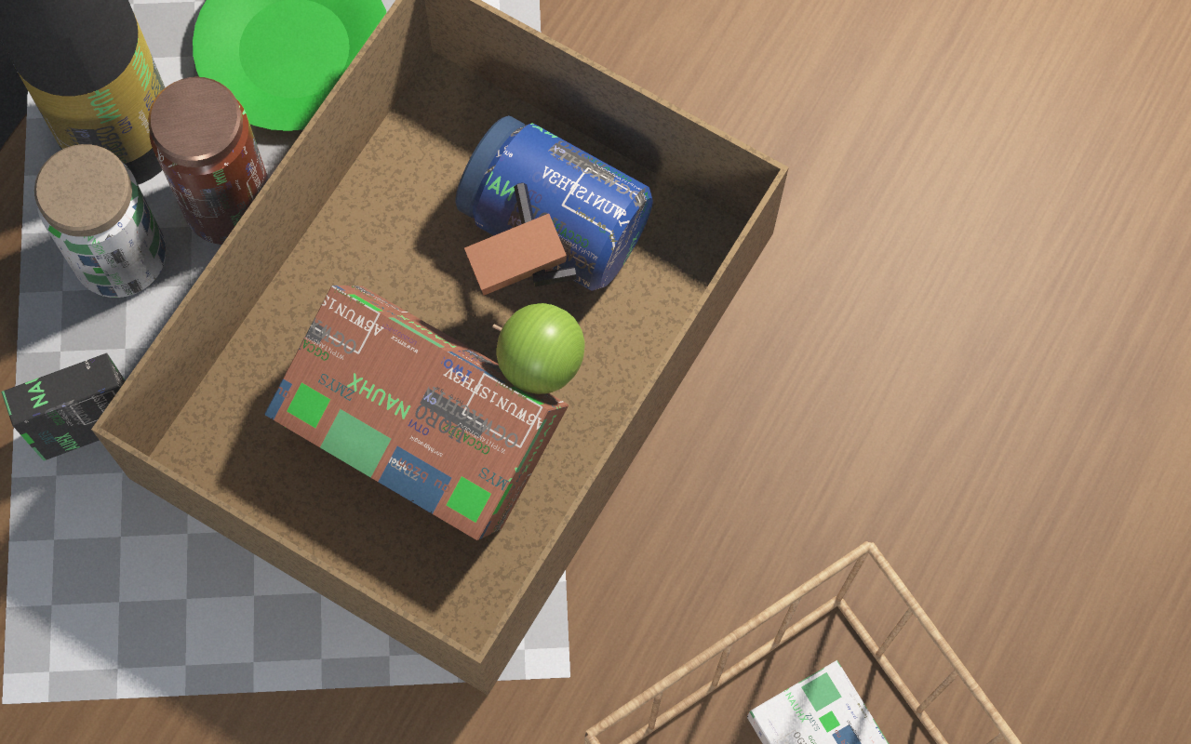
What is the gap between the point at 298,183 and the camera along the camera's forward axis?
4.774 ft

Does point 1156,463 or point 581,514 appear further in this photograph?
point 1156,463

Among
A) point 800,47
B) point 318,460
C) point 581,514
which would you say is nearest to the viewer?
point 581,514

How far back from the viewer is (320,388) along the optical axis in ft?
4.62

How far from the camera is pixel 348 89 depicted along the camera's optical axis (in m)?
1.45

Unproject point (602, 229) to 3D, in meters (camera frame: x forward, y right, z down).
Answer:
(1.438, 0.005, -0.099)

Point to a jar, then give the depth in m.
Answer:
[100, 220], 1.389 m

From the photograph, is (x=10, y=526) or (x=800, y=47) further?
(x=800, y=47)

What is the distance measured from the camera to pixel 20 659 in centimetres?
142.4

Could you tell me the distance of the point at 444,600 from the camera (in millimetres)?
1437

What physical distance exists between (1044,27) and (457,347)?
1.739 feet

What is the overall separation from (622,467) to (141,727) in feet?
1.23

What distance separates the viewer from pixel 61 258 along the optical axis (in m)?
1.52

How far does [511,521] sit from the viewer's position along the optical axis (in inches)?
57.30

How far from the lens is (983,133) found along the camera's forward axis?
5.110 ft

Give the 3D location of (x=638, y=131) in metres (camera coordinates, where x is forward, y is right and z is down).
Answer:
(1.492, 0.031, -0.174)

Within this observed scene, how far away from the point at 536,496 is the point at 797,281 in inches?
9.92

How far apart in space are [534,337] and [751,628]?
24.6cm
